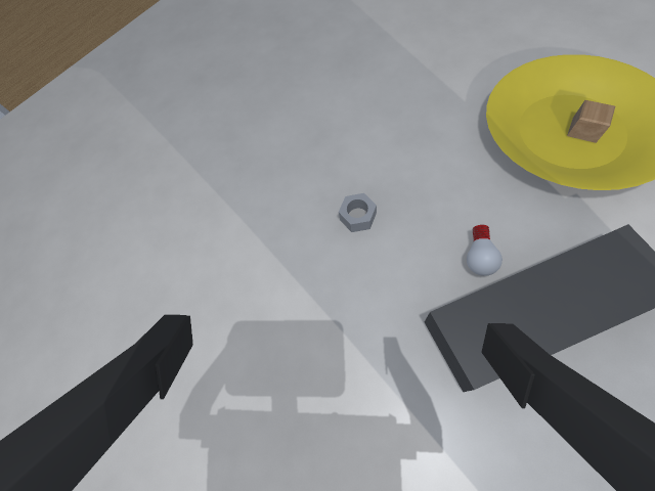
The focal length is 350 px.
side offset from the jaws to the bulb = right by 5.2 in
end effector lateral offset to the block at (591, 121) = right by 9.8 in
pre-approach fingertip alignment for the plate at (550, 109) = right by 9.4 in, up by 3.1 in
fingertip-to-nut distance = 9.8 in
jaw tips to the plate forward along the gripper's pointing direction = 11.7 in
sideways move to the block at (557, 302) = right by 6.8 in
